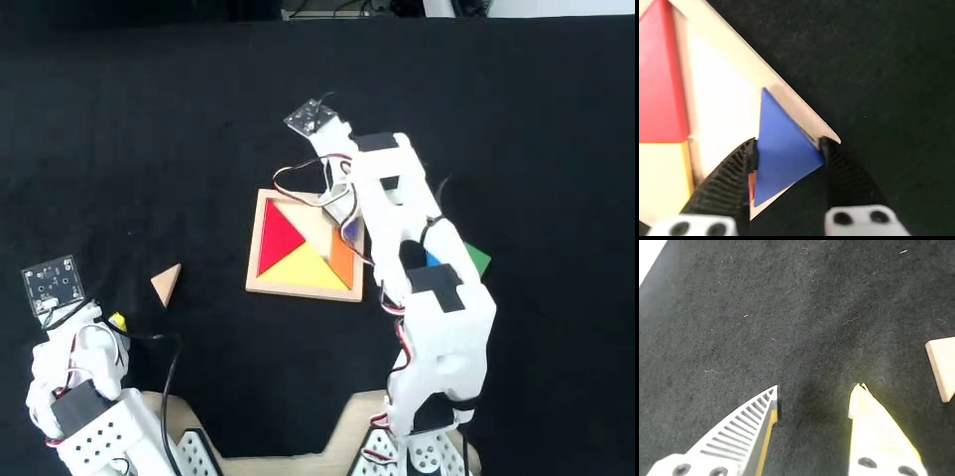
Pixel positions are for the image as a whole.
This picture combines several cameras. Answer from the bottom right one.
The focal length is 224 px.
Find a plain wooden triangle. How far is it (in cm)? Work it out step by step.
Pixel: (942, 368)
Edges: (939, 338), (939, 395)
Span in pixels = 395 − 338 = 57 px
Real span ≈ 3.2 cm
Distance = focal length × real span / span in pixels = 224 × 3.2 / 57 = 12.6 cm
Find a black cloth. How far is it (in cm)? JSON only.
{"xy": [787, 299], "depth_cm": 15.2}
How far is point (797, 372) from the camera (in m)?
0.142
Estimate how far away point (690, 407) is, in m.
0.149
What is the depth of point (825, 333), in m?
0.144
